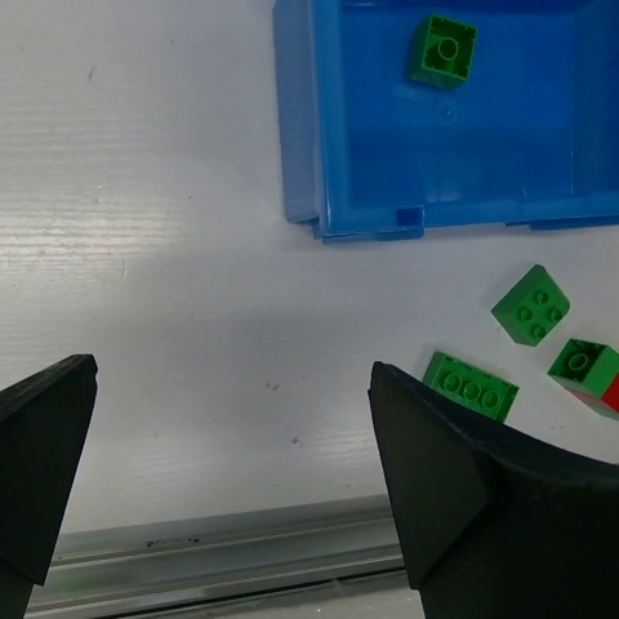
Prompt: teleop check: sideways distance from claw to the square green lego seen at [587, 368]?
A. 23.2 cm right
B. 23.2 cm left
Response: A

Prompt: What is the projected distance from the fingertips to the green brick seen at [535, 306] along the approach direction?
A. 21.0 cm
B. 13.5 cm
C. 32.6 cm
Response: B

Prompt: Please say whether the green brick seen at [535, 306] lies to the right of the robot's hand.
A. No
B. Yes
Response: B

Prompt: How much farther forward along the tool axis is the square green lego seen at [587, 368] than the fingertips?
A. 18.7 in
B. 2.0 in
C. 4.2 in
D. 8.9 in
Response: C

